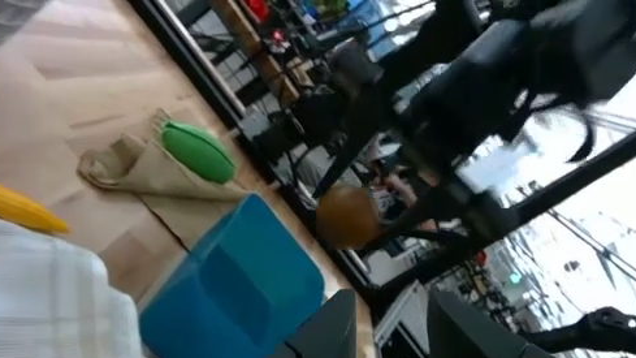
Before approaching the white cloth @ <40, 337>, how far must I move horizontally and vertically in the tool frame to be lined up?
left 165 mm / down 59 mm
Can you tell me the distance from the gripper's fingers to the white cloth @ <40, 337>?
191 mm
